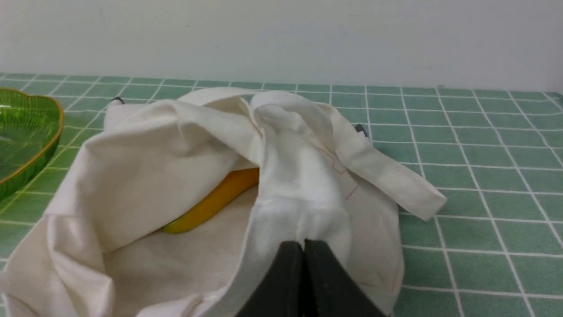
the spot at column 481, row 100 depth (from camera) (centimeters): 56
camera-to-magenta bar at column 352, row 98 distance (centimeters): Not in this picture
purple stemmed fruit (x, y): Not in frame
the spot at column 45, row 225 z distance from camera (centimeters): 27
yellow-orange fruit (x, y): column 214, row 196
